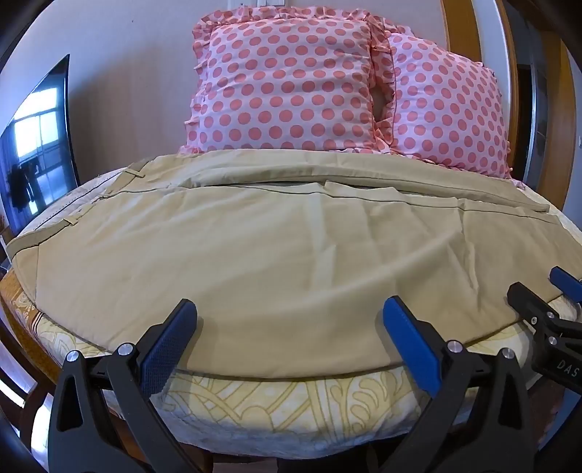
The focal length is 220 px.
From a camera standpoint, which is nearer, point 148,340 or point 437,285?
point 148,340

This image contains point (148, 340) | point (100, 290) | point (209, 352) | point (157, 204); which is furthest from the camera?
point (157, 204)

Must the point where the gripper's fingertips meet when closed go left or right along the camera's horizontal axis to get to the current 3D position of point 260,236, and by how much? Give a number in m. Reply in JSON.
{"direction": "left", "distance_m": 0.024}

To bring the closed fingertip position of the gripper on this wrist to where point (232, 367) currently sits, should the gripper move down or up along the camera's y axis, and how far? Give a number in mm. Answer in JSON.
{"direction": "down", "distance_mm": 25}

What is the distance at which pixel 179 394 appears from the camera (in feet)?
0.24

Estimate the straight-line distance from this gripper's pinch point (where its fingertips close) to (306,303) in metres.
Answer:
0.01

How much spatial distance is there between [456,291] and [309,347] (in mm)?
106

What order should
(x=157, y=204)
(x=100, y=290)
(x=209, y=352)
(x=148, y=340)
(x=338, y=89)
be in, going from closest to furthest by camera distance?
(x=148, y=340)
(x=209, y=352)
(x=100, y=290)
(x=157, y=204)
(x=338, y=89)

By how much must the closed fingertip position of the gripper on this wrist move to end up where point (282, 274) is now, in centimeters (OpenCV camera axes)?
(-0.5, -1.1, 1.2)

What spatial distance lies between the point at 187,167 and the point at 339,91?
0.36m

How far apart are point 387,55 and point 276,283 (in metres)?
0.63

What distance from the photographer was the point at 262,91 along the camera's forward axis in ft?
1.36

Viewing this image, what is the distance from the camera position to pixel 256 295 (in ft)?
0.42

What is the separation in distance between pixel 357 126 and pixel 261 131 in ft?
0.69

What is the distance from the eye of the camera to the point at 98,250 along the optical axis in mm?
155

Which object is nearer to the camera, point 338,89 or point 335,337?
point 335,337

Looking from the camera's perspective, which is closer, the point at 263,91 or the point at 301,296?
the point at 301,296

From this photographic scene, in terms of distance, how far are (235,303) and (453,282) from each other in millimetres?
145

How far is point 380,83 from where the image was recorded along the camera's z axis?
0.46 meters

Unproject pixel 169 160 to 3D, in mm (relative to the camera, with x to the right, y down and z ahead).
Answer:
(-264, -166, 417)

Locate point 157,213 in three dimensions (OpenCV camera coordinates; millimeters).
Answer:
(-144, -25, 211)

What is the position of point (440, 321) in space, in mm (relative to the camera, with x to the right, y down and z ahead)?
(85, 48, 100)

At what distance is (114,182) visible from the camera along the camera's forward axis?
32.2cm

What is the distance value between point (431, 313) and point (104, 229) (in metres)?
0.31

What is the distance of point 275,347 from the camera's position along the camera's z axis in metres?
0.10

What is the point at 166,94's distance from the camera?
50.5cm

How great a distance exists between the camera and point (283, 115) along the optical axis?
42.6 centimetres
